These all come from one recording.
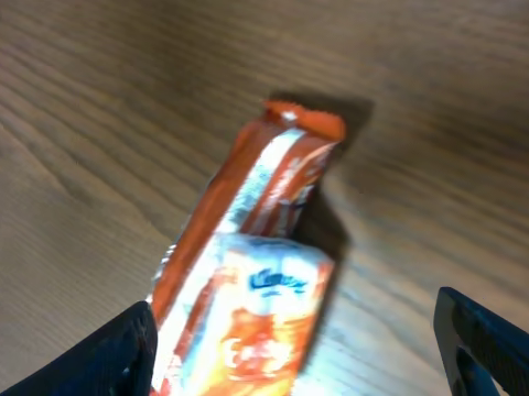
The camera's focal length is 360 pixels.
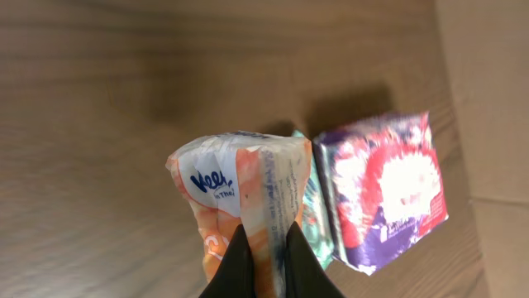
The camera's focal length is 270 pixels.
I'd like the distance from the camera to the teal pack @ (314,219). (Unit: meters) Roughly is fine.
0.21 m
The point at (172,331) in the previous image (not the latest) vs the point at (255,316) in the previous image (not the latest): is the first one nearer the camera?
no
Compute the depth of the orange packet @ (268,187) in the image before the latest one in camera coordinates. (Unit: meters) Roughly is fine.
0.16 m
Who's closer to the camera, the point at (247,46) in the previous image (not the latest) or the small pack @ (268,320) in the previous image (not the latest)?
the small pack @ (268,320) in the previous image (not the latest)
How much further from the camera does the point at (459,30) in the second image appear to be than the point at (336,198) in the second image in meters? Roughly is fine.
0.13 m
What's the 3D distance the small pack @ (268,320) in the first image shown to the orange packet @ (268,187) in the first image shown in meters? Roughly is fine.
0.06 m
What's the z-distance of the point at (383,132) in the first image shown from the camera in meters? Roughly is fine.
0.17 m
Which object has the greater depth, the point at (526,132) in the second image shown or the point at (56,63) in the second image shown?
the point at (526,132) in the second image shown
